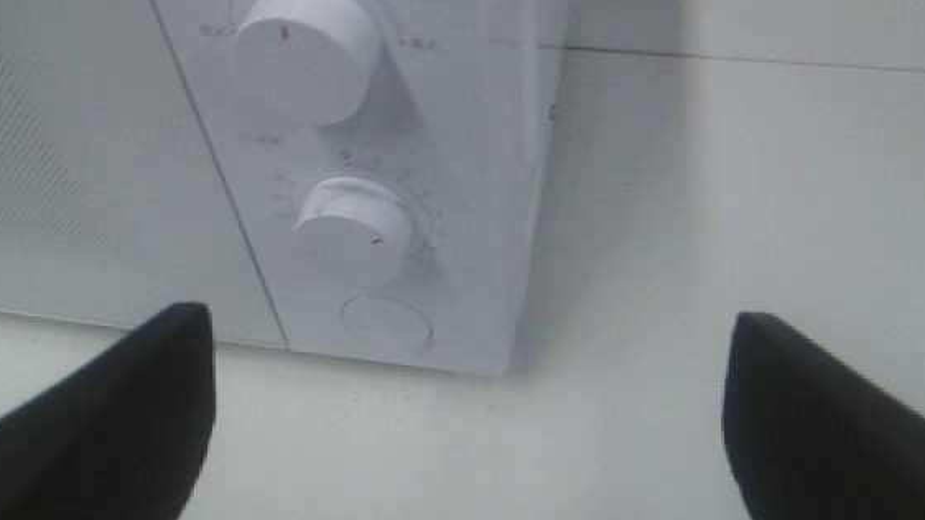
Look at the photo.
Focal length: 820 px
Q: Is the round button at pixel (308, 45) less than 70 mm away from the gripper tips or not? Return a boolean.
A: false
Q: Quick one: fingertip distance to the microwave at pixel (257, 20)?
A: Around 119 mm, I'd say.
